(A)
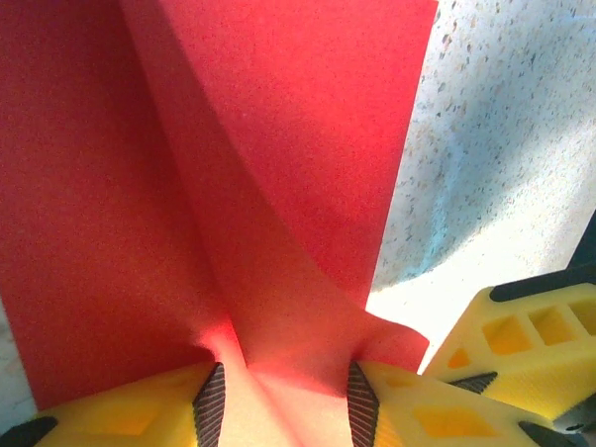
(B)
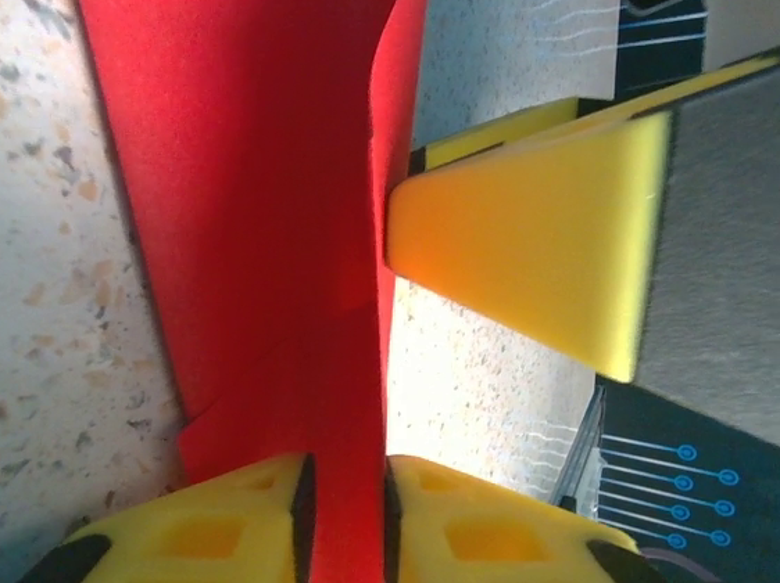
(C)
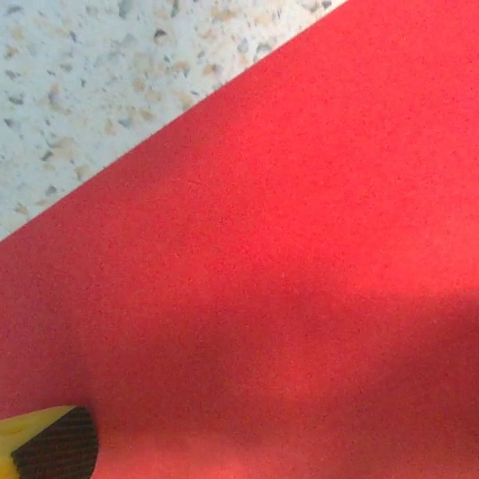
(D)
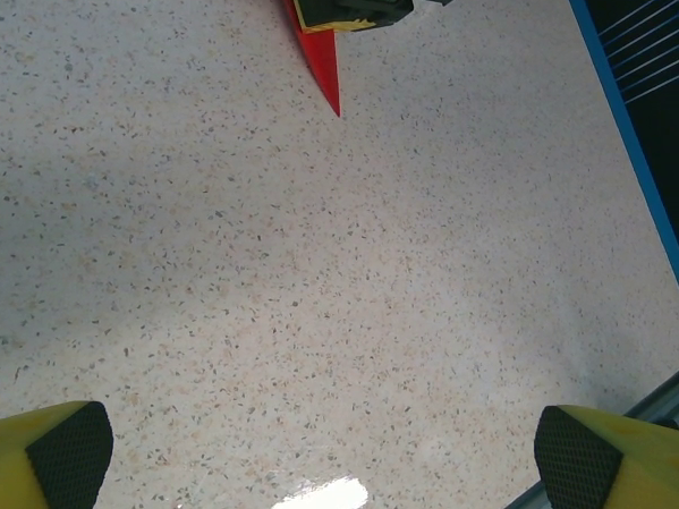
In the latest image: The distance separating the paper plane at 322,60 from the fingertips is 31cm.
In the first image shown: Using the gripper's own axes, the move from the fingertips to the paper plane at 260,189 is 1cm to the left, 5cm up and 1cm forward.
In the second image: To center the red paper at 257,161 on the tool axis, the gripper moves 1cm to the left and 5cm up.
